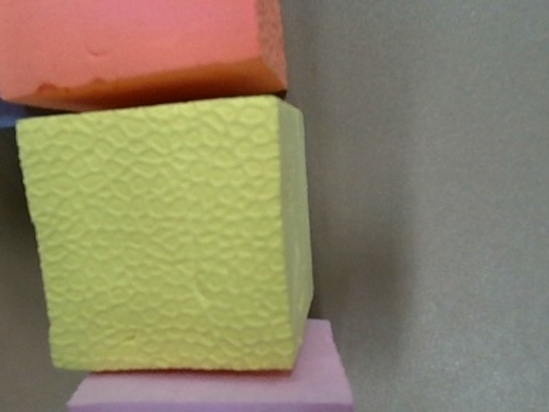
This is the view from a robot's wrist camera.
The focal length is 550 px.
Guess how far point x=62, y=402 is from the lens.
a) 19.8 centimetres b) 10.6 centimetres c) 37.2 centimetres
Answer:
a) 19.8 centimetres
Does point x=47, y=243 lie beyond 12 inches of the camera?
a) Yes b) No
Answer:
b) No
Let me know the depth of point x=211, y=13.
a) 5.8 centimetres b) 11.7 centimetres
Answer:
b) 11.7 centimetres
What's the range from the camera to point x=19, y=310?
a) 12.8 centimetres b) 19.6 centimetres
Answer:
b) 19.6 centimetres
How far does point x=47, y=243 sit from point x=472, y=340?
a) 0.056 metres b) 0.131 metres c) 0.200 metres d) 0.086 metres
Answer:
b) 0.131 metres
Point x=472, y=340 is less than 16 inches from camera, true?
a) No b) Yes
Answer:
b) Yes
